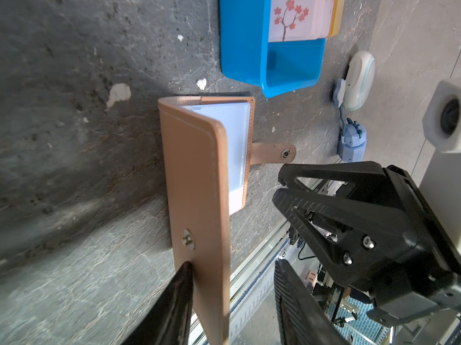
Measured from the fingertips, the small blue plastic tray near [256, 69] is 101 millimetres away.
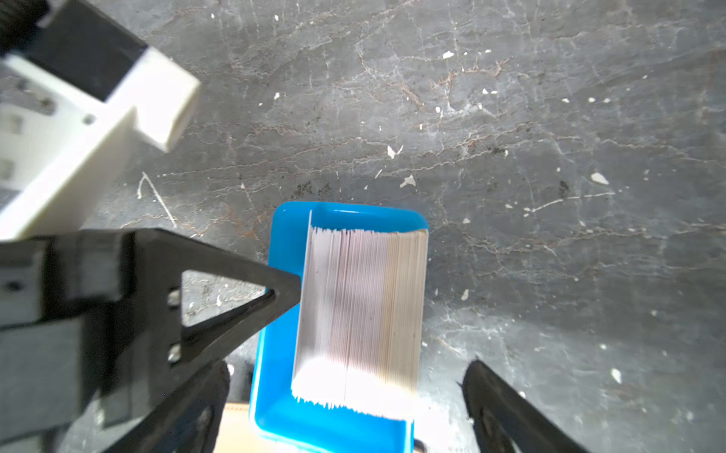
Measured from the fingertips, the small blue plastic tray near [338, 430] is 81 millimetres away.
